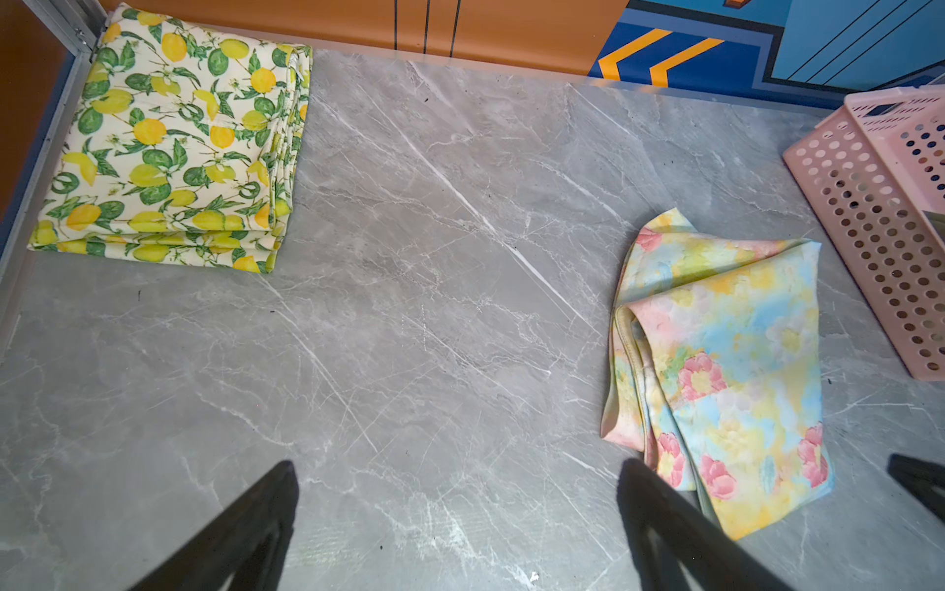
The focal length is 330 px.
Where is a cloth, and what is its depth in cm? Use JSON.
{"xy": [713, 401], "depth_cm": 32.2}
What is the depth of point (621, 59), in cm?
46.7
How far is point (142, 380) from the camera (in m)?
0.256
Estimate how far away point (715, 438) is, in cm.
31.9
